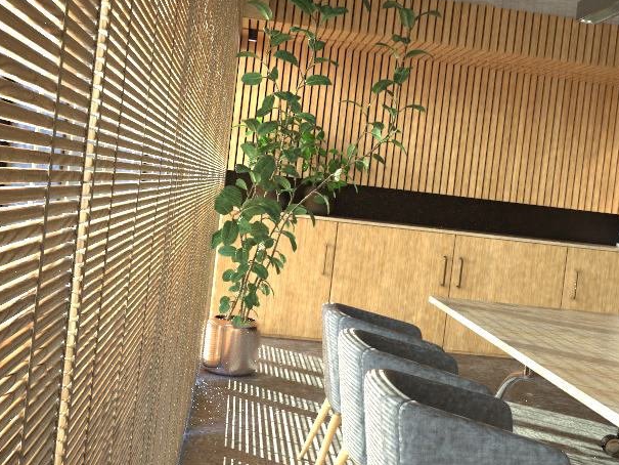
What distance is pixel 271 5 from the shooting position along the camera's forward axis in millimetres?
8529

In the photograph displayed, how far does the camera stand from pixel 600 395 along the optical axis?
326 cm

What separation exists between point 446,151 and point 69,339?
9.01m

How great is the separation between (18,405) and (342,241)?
8416 mm

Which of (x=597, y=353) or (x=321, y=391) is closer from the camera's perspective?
(x=597, y=353)

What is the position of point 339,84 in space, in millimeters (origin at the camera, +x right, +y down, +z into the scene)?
(322, -1592, 9749)

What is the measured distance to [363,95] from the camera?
9801mm

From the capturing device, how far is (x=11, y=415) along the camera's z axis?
2.70 feet

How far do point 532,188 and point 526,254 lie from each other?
95 centimetres

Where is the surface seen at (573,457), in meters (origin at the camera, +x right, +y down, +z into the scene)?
(1.73, 1.47, 5.85)

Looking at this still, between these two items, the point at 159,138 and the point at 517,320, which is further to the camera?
the point at 517,320

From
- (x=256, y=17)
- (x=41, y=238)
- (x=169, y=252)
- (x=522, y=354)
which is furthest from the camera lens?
(x=256, y=17)

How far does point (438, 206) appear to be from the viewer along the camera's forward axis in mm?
10112

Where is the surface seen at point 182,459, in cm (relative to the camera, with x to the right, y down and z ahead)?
(-69, 124, 506)

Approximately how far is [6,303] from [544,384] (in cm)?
793

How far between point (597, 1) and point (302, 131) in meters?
2.82

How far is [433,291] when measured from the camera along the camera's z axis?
9346 millimetres

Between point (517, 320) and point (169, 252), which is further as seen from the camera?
point (517, 320)

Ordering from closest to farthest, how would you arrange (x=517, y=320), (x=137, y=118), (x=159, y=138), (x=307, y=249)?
(x=137, y=118) < (x=159, y=138) < (x=517, y=320) < (x=307, y=249)

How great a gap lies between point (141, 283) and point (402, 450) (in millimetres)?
1327

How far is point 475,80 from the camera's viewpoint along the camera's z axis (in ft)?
32.3

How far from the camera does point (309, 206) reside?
9363 millimetres

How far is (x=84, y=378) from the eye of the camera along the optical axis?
4.09 feet
